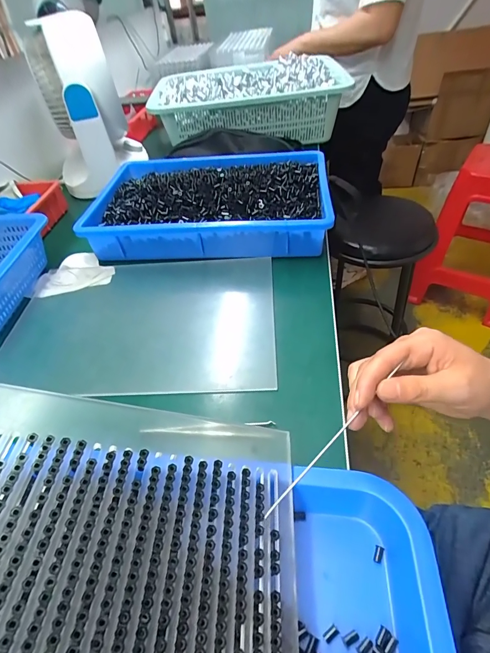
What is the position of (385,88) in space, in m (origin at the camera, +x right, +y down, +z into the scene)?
(0.470, -0.794, 1.192)

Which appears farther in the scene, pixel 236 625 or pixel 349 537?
pixel 349 537

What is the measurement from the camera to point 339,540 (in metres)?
0.269

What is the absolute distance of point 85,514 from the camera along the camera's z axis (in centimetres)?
21.7

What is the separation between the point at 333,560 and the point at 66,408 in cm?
22.4

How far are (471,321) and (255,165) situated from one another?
125.2cm

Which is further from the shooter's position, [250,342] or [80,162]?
[80,162]

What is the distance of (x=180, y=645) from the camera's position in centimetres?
18.8

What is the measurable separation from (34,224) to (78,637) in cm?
50.9

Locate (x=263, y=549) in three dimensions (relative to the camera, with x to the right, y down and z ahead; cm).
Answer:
(1.2, 14.2, 22.7)

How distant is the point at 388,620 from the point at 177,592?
140mm

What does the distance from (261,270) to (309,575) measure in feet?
1.199

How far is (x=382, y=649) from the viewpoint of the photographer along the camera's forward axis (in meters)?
0.221

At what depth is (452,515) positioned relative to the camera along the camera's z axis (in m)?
0.393

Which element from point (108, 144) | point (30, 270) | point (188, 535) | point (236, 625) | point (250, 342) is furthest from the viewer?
point (108, 144)

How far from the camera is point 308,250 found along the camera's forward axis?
51.3 cm

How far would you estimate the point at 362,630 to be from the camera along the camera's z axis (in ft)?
0.751

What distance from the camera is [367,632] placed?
0.228 meters

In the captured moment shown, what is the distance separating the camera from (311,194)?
0.548 m

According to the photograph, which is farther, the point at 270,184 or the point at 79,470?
the point at 270,184

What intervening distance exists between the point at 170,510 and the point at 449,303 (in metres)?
1.597

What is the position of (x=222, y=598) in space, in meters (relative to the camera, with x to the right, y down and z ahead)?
(-0.013, 0.157, 0.205)

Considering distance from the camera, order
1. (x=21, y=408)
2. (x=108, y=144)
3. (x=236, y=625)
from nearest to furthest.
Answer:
(x=236, y=625) < (x=21, y=408) < (x=108, y=144)
